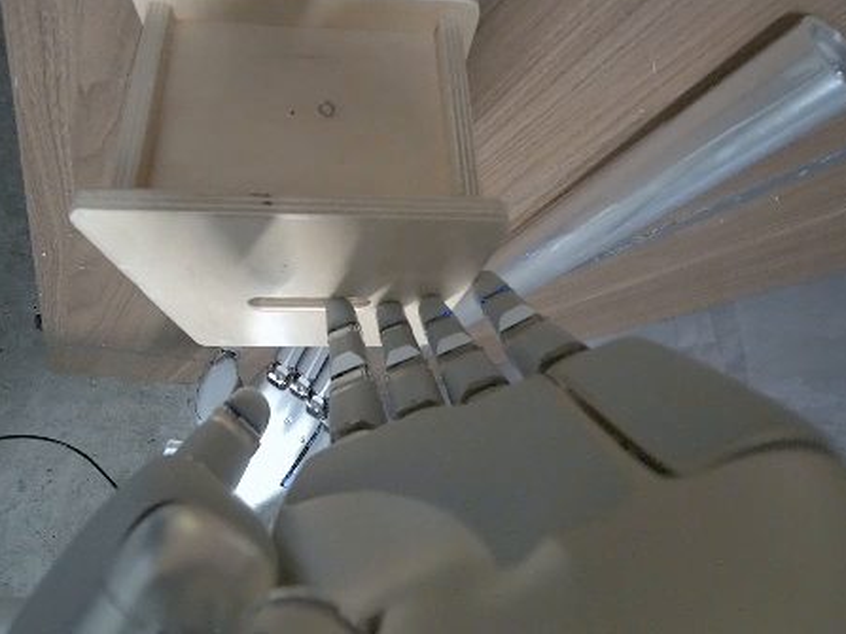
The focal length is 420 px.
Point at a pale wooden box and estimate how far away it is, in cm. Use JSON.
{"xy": [299, 142], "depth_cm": 15.6}
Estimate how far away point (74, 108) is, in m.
0.244
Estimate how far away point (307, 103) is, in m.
0.162
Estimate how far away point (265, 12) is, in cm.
17.1
